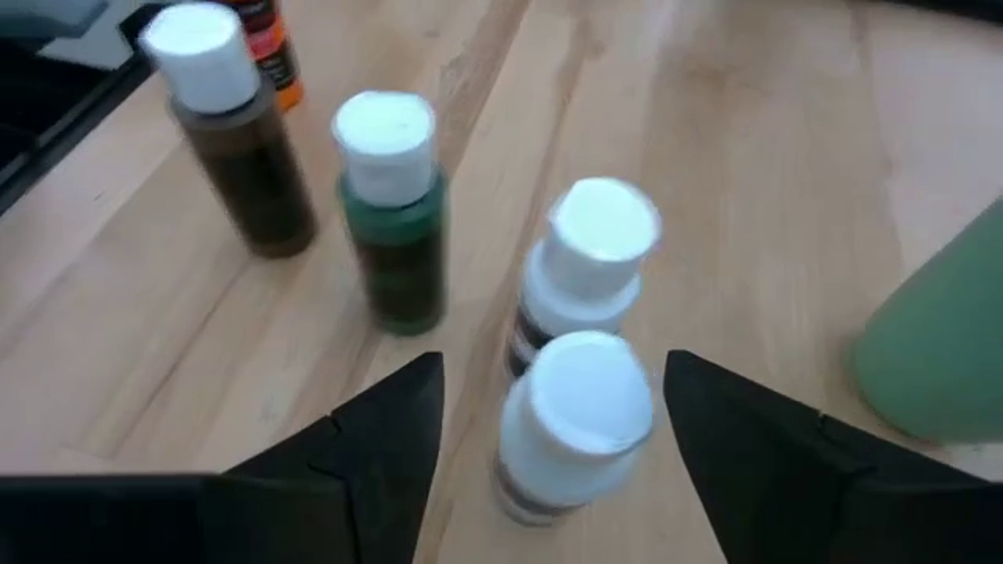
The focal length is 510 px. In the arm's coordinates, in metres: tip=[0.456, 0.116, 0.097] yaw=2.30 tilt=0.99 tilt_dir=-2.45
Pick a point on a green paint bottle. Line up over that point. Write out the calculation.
Green paint bottle: pixel (392, 180)
Spot straight below the gripper: (554, 372)
Offset right in the picture ~ -0.043 m
Offset up in the picture ~ 0.057 m
Picture right, in the arm's axes = (cos(yaw), sin(yaw)) = (cos(2.30), sin(2.30)) = (-0.666, 0.746)
Picture up, in the arm's axes = (-sin(yaw), cos(yaw)) = (-0.746, -0.666)
Move = offset right * picture right + offset up * picture up = -0.043 * (-0.666, 0.746) + 0.057 * (-0.746, -0.666) = (-0.014, -0.070) m
New position = tip + move = (0.456, 0.116) + (-0.014, -0.070) = (0.442, 0.046) m
Length of the move = sqrt((-0.014)**2 + (-0.070)**2) = 0.071 m
Lined up before the move (within 0.02 m)? 0.071 >= 0.02, so no
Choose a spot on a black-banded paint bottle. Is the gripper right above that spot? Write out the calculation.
Black-banded paint bottle: pixel (580, 290)
Spot straight below the gripper: (554, 372)
Offset right in the picture ~ 0.009 m
Offset up in the picture ~ 0.027 m
Picture right, in the arm's axes = (cos(yaw), sin(yaw)) = (cos(2.30), sin(2.30)) = (-0.666, 0.746)
Picture up, in the arm's axes = (-sin(yaw), cos(yaw)) = (-0.746, -0.666)
Move = offset right * picture right + offset up * picture up = 0.009 * (-0.666, 0.746) + 0.027 * (-0.746, -0.666) = (-0.026, -0.011) m
New position = tip + move = (0.456, 0.116) + (-0.026, -0.011) = (0.430, 0.105) m
Length of the move = sqrt((-0.026)**2 + (-0.011)**2) = 0.028 m
Lined up (within 0.02 m)? 0.028 >= 0.02, so no
